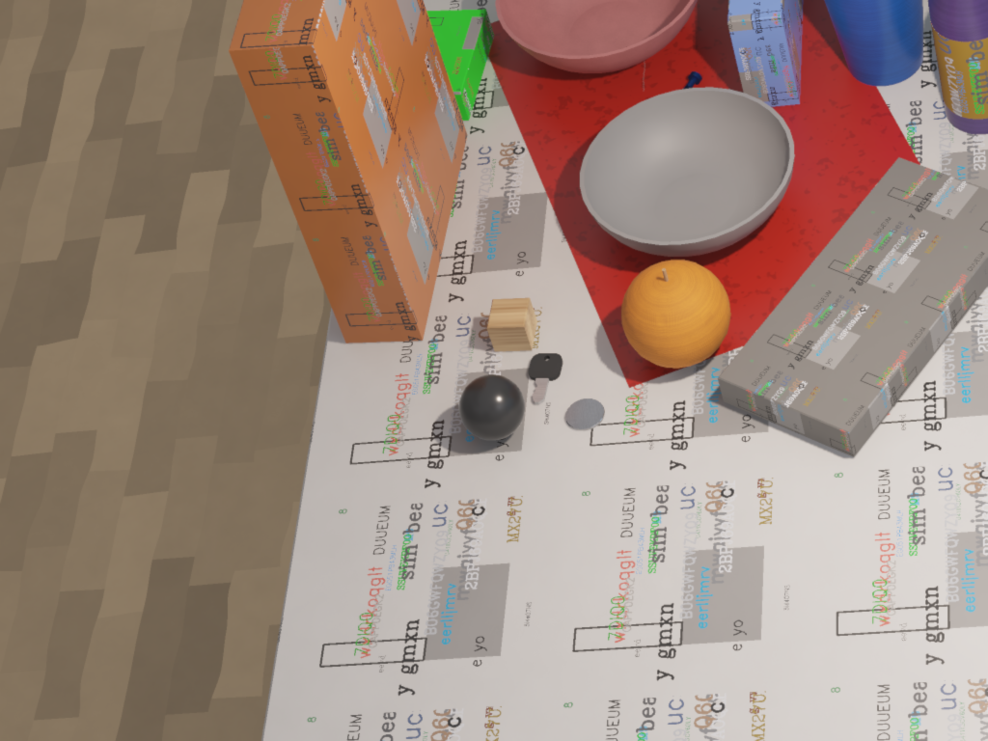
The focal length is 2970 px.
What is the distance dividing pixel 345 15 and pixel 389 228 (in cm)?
15.1

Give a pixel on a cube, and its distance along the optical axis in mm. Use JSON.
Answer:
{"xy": [511, 324], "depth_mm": 1956}

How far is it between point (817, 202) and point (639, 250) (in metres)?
0.13

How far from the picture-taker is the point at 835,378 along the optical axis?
1864 millimetres

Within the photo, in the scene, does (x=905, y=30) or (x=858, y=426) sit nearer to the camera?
(x=858, y=426)

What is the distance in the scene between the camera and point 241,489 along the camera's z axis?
10.342 feet

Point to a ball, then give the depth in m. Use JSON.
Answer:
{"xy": [491, 407], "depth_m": 1.897}

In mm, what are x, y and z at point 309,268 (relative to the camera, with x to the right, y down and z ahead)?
(-208, -115, 3345)

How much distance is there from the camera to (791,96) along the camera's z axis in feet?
6.76

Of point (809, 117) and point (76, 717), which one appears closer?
point (809, 117)

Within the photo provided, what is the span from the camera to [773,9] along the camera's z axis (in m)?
2.01

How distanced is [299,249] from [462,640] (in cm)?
158.2

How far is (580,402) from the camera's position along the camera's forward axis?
193.0cm

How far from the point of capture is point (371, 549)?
189.2 centimetres

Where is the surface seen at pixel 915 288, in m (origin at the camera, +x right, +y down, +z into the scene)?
(0.269, -0.052, 1.897)

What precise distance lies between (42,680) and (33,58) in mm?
968

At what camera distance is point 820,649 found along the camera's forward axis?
176.4cm

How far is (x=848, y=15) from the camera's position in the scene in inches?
78.94

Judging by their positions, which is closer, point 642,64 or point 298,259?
point 642,64
